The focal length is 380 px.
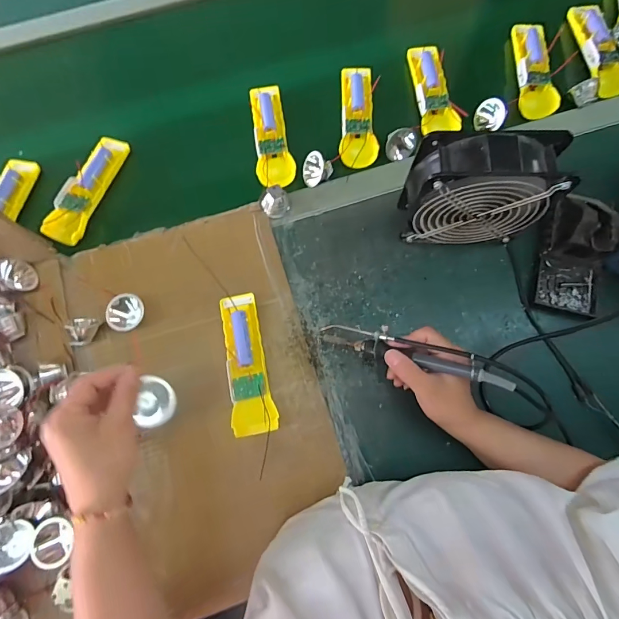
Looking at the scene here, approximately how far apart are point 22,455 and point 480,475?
43.0 centimetres

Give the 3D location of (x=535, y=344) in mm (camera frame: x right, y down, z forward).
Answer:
(271, 42, 455)

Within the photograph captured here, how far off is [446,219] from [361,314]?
0.481 ft

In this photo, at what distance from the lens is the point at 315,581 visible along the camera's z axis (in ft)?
0.88

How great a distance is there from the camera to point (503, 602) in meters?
0.21

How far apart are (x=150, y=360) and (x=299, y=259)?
221mm

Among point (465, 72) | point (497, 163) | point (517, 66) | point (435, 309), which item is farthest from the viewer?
point (465, 72)

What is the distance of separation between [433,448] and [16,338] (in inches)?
19.17

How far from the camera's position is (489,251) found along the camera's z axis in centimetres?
48.7

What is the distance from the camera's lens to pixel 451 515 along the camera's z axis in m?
0.28

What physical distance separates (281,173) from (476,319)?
31.7cm

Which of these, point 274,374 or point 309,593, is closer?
point 309,593

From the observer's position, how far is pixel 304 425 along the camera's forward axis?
0.43m

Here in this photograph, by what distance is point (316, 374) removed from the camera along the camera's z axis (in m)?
0.45

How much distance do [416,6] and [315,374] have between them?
0.85 m

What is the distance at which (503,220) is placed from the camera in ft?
1.39

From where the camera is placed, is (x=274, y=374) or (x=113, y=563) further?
(x=274, y=374)

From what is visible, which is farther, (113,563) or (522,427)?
(522,427)

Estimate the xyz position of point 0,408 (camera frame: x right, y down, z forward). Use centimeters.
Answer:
(-30.9, 9.9, 37.9)

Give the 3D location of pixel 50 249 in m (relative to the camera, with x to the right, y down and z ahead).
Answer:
(-0.319, -0.074, 0.466)

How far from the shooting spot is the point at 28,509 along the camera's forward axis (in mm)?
369

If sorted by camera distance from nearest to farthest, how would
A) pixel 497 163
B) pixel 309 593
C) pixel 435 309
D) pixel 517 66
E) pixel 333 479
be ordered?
pixel 309 593
pixel 497 163
pixel 333 479
pixel 435 309
pixel 517 66

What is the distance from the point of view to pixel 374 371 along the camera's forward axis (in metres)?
0.45
